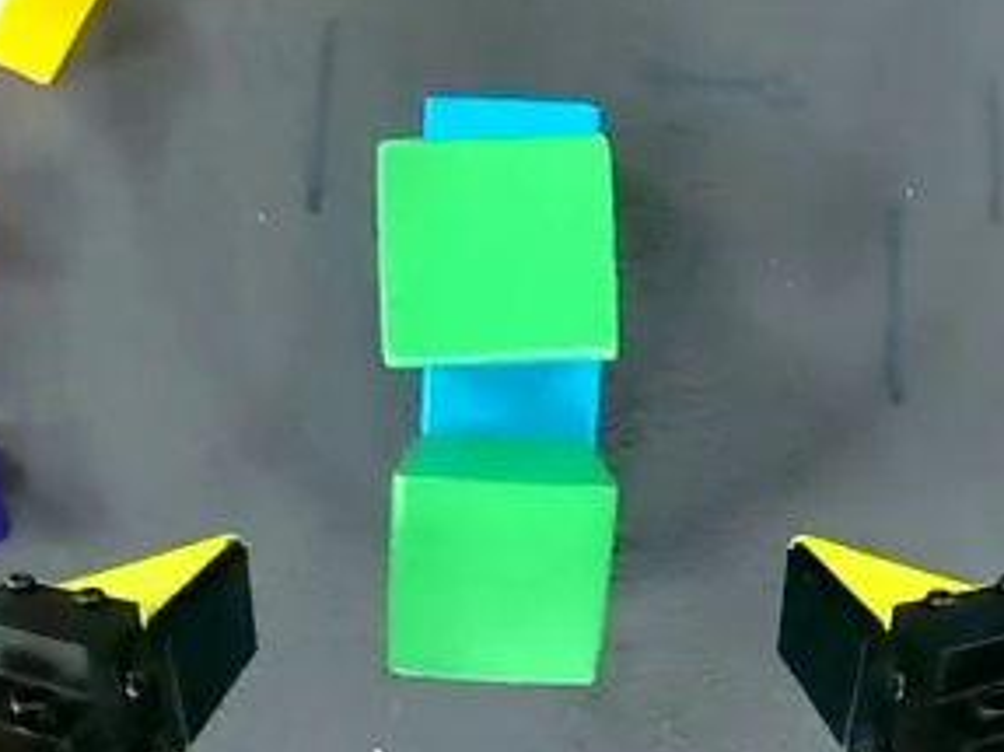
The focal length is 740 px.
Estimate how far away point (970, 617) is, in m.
0.065
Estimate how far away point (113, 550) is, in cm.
14.6
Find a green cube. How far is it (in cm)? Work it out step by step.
Pixel: (502, 526)
Endpoints: (393, 556), (610, 566)
Size in pixels = √((610 − 393)² + (566 − 556)²) = 217 px
Physical size ≈ 2.9 cm
Depth = focal length × physical size ÷ size in pixels = 740 × 2.9 ÷ 217 = 9.9 cm
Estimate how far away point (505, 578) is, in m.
0.094
